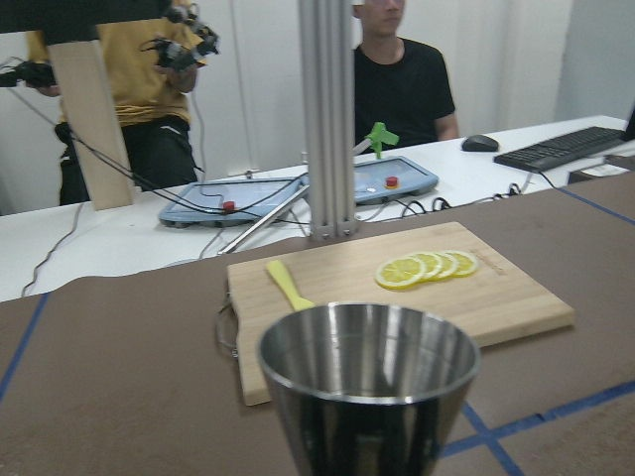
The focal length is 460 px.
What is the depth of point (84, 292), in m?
0.600
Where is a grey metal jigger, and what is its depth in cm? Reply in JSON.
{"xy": [369, 381], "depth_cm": 13.4}
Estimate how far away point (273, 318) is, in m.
0.486
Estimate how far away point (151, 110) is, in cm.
148.3
